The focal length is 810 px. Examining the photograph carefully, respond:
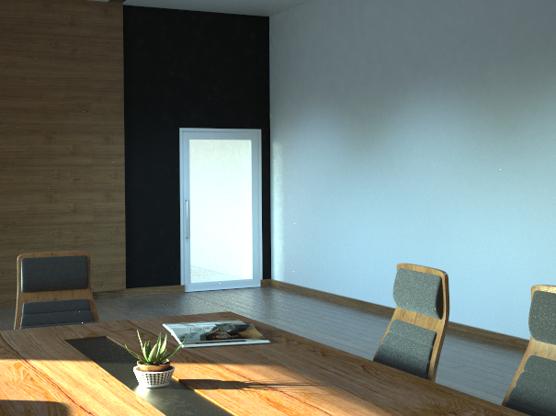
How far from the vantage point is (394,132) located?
8.78 meters

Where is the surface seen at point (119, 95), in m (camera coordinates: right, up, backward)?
(-1.98, 1.41, -10.07)

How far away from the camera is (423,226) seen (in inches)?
331

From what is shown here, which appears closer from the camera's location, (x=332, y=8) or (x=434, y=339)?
(x=434, y=339)

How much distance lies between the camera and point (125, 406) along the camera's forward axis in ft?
8.45

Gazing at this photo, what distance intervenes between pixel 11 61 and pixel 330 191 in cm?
412

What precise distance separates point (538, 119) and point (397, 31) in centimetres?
219

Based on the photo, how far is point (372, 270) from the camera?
9.20 m

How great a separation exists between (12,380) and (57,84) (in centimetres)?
733

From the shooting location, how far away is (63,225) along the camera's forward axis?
978 centimetres

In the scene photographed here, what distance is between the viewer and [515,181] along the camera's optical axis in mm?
7297

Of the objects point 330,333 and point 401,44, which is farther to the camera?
point 401,44

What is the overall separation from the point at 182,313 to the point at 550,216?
4067 mm

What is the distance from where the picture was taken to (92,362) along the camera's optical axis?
3180 mm

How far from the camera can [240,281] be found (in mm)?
11076

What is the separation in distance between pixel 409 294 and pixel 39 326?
1937 millimetres

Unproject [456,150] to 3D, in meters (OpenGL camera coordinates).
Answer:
(1.70, 0.56, -7.94)

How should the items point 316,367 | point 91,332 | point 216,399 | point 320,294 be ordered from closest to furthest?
point 216,399 → point 316,367 → point 91,332 → point 320,294

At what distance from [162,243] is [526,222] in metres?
4.93

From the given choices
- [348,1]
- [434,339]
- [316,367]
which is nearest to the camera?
[316,367]

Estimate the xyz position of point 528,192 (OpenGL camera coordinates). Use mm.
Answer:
(2136, 136, -7160)

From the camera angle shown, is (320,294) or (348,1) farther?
(320,294)

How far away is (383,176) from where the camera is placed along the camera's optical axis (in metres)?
8.97
